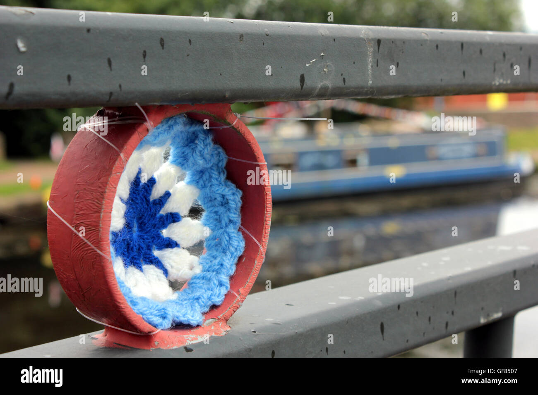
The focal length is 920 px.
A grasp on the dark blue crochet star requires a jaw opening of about 4.5cm.
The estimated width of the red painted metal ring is 10.8cm.
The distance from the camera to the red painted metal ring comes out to 39.5cm.
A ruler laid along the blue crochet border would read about 9.8cm.
